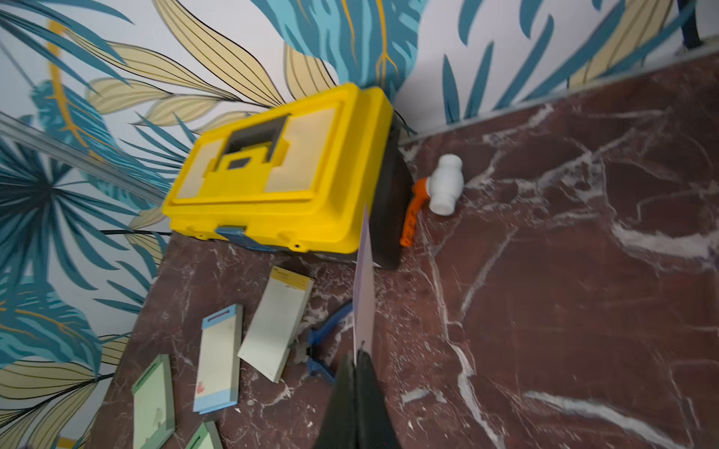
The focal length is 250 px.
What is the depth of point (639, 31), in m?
0.286
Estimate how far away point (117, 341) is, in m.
0.671
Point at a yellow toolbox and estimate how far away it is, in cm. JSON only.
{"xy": [275, 186], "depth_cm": 26.1}
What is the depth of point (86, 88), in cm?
45.5
